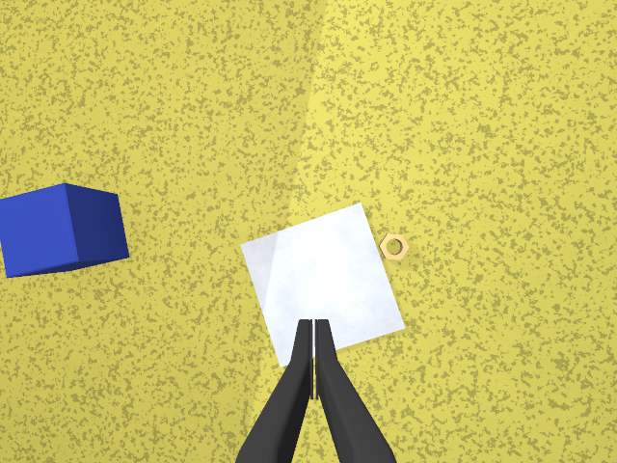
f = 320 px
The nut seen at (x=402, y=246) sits 245 mm from the camera.
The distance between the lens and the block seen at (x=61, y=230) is 223 mm.
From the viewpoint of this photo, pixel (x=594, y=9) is 245 mm away.
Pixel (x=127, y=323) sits 276 mm from the camera.
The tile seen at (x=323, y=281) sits 256 mm from the camera.
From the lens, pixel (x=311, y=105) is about 265 mm away.
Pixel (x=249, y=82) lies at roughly 271 mm from the camera.
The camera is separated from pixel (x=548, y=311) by 242 mm.
